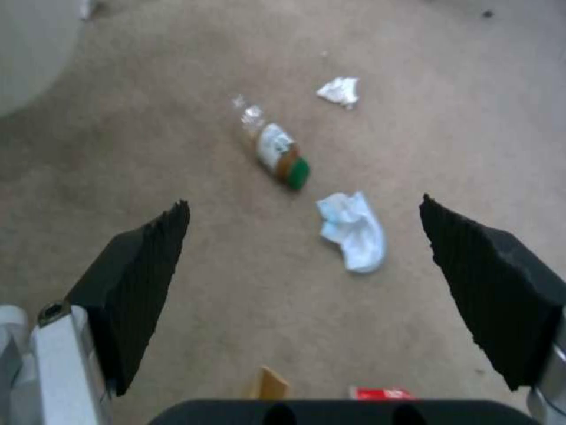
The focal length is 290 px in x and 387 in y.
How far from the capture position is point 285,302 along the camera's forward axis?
366mm

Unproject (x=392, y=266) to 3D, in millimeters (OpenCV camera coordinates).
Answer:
(164, 60, 436)

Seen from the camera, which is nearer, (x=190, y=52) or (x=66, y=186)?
(x=66, y=186)

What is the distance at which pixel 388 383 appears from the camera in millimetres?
340

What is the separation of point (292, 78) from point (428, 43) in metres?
0.649

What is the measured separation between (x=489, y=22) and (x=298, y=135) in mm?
1383

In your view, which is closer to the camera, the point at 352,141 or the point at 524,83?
the point at 352,141

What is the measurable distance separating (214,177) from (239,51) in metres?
0.337

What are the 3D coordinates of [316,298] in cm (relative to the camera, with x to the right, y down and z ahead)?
(4.2, 8.4, 37.9)

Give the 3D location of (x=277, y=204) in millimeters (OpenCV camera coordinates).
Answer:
(-11, -11, 451)

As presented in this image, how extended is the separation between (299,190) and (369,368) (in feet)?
0.746

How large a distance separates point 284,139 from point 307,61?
0.345m

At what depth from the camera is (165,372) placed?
295 mm

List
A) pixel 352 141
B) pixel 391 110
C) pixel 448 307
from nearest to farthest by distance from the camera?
1. pixel 448 307
2. pixel 352 141
3. pixel 391 110

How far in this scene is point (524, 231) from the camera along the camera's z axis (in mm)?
558

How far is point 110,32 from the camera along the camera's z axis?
1.969 feet

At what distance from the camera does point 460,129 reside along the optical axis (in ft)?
2.378

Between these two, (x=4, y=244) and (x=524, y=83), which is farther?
(x=524, y=83)

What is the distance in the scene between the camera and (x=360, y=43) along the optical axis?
877 mm

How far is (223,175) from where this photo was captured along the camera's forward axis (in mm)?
459

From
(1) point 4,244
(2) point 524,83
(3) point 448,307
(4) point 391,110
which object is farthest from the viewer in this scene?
(2) point 524,83

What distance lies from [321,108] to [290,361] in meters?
0.429

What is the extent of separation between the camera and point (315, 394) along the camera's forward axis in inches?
12.52
